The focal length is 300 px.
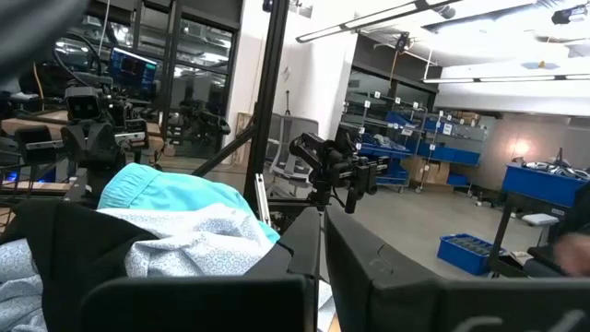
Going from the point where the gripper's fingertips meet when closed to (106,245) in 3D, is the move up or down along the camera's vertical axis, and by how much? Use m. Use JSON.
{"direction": "down", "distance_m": 0.054}

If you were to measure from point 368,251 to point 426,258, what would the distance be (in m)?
3.055

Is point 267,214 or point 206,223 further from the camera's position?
point 267,214

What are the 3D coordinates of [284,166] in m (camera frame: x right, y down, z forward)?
(-0.137, -0.027, 3.271)

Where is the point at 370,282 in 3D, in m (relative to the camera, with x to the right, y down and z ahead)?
(0.015, 0.023, 0.059)

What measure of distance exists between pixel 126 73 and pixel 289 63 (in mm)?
2689

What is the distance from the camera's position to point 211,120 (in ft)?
6.403

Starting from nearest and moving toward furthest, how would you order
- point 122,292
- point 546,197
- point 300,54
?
point 122,292, point 546,197, point 300,54

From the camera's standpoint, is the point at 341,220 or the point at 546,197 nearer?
the point at 341,220

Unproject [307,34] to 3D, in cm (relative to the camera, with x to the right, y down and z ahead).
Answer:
(16.4, -209.2, 463.5)

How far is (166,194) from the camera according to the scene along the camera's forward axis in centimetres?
44.9

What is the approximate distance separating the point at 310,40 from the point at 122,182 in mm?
4812

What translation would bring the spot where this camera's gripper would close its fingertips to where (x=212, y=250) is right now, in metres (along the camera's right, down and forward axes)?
(-0.098, 0.066, 0.200)

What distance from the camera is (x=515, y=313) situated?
0.037 meters

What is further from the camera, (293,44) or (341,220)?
(293,44)

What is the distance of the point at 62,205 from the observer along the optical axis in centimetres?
29.3

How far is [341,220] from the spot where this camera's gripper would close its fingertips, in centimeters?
1.9

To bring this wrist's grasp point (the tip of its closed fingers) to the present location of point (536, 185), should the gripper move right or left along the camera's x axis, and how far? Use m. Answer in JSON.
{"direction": "right", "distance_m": 1.738}

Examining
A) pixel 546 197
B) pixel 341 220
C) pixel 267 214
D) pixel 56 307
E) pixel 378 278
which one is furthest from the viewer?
pixel 546 197

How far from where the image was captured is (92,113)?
646 millimetres

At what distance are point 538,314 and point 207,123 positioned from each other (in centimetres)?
207.6

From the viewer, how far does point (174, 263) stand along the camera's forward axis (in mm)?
280

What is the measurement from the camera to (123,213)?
1.163ft

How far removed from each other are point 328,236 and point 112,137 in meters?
0.711

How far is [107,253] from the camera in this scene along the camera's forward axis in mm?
278

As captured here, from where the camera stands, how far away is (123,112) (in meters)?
0.699

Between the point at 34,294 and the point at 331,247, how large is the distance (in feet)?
1.074
